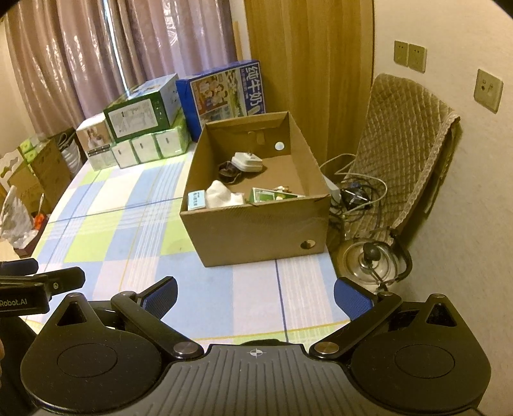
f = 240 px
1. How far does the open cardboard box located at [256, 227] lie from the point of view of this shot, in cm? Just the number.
34.9
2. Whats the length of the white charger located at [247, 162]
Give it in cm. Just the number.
7.8
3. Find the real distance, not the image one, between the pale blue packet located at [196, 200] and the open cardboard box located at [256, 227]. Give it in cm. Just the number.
9.6
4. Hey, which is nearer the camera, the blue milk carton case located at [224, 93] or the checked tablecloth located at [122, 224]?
checked tablecloth
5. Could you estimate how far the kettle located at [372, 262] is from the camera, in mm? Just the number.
530
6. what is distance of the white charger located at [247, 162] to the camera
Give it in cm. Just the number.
56.1
